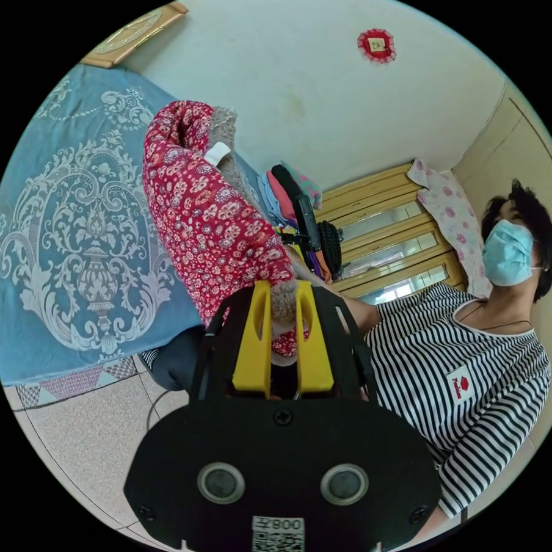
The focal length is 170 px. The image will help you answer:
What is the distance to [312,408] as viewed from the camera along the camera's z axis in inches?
1.78

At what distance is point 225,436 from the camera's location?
0.04m

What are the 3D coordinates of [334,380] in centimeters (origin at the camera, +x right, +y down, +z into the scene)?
(2.4, 4.3, 6.0)

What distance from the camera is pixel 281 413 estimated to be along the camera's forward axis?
0.04 m

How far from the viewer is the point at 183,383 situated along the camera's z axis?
14.85 inches

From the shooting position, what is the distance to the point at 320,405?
4.6 cm

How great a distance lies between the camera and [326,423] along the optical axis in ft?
0.13

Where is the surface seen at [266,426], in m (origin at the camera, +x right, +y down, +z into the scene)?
(-0.004, 0.047, 0.041)

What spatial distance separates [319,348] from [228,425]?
5.1 cm

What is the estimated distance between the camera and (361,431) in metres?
0.04

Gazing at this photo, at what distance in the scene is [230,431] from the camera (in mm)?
39

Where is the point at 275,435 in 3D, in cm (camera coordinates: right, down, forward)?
(-0.1, 4.9, 3.8)

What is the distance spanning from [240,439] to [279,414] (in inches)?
0.61

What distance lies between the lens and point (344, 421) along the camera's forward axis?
4.0 cm
